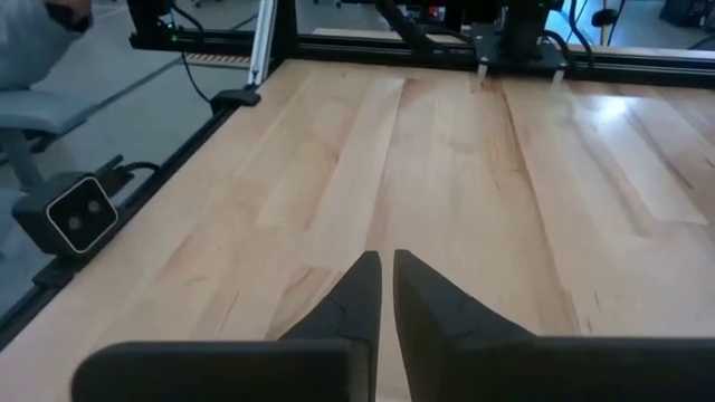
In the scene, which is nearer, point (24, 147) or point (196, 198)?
point (196, 198)

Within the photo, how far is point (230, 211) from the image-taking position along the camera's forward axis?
0.987 feet

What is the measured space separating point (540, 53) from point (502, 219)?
357mm

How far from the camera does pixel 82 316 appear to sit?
0.737ft

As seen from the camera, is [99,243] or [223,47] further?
[223,47]

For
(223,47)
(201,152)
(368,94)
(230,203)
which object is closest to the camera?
(230,203)

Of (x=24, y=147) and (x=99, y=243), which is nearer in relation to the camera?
(x=99, y=243)

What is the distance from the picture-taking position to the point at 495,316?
0.068m

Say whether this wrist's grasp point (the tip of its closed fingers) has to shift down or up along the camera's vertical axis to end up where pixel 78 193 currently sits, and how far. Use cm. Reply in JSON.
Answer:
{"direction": "up", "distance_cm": 2.6}

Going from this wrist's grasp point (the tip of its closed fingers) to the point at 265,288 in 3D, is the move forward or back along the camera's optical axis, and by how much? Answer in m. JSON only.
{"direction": "forward", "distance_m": 0.133}

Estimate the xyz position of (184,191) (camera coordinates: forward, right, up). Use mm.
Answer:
(322, -150, 12)

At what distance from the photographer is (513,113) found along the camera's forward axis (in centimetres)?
43.8

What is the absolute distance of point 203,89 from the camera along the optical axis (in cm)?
52.5

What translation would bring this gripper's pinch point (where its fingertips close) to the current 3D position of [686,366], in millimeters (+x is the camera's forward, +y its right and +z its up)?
(-73, 22, 2)

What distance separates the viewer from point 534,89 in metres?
0.492

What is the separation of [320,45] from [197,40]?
0.210 meters

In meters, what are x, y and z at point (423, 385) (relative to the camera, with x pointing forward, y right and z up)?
(0.078, 0.015, -0.039)

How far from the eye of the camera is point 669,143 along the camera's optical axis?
0.385m

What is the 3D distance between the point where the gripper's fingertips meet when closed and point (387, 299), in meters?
0.133

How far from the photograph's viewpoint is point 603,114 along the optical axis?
1.432 feet

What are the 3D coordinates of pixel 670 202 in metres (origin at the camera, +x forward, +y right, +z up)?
(0.311, 0.273, 0.002)

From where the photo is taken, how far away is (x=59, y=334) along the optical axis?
0.709 ft

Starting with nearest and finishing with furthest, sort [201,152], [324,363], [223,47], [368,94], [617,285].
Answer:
1. [324,363]
2. [617,285]
3. [201,152]
4. [368,94]
5. [223,47]

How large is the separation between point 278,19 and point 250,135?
9.87 inches

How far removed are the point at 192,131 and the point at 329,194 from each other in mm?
217

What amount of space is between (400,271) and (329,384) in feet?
0.191

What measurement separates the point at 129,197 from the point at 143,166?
0.036 meters
